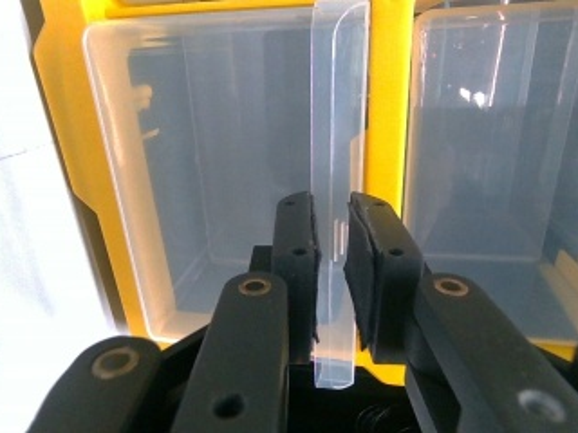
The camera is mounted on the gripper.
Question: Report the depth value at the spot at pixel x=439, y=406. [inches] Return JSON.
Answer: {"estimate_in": 2.6}

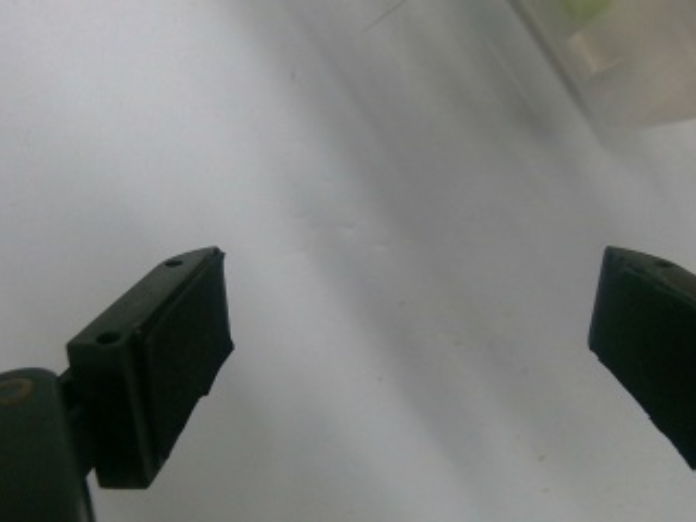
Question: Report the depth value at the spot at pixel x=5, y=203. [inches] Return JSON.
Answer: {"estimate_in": 6.8}

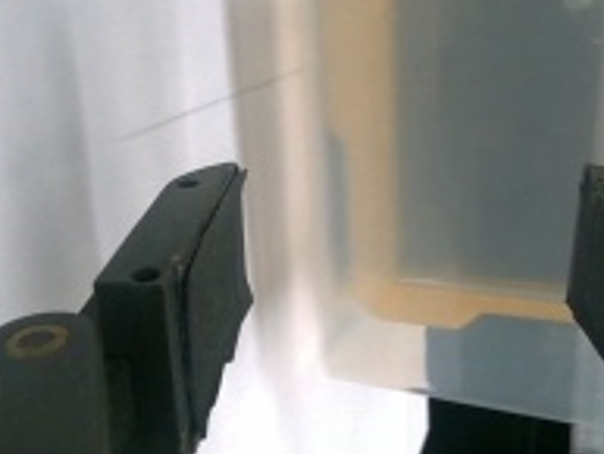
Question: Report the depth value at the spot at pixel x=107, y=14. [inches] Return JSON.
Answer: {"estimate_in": 5.2}

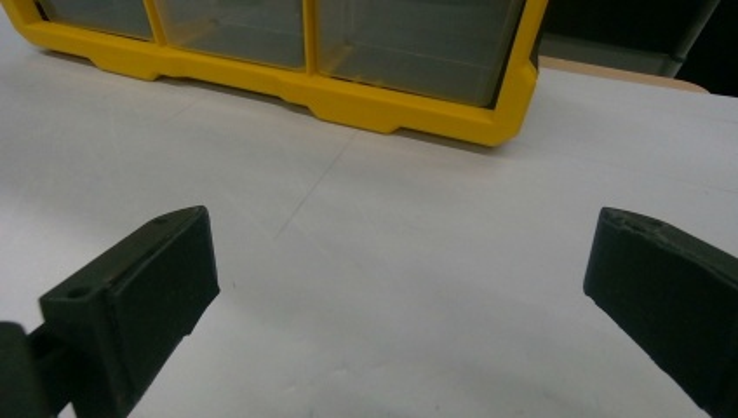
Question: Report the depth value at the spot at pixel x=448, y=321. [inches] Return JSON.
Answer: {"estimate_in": 5.8}

